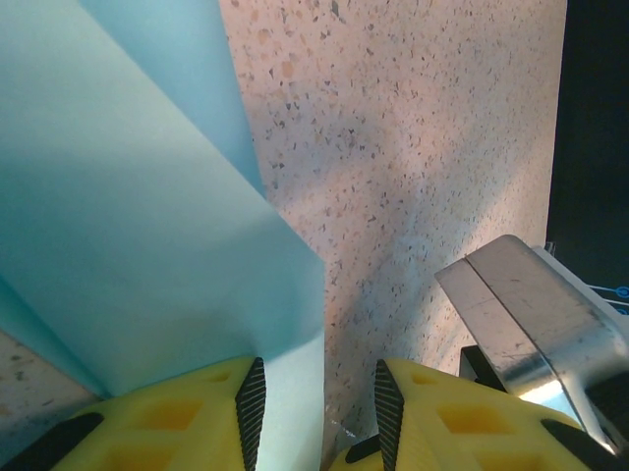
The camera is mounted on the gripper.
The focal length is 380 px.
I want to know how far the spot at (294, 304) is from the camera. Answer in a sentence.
From the lens, the spot at (294, 304) is about 110 mm away.
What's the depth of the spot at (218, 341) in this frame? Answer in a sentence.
The image puts the spot at (218, 341) at a depth of 90 mm.
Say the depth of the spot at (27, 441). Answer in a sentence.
The camera's distance to the spot at (27, 441) comes out to 63 mm.
